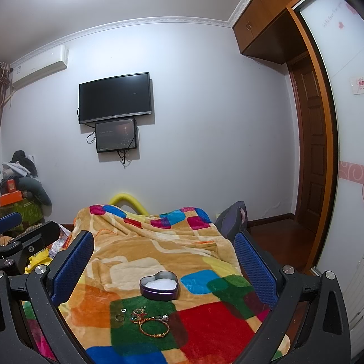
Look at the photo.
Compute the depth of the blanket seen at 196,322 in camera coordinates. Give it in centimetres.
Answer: About 27.0 cm
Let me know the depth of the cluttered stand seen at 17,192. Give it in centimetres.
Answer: About 108.0 cm
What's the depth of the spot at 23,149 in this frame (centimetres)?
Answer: About 137.6 cm
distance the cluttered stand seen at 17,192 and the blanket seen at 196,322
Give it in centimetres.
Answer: About 179.5 cm
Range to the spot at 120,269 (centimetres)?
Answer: About 46.6 cm
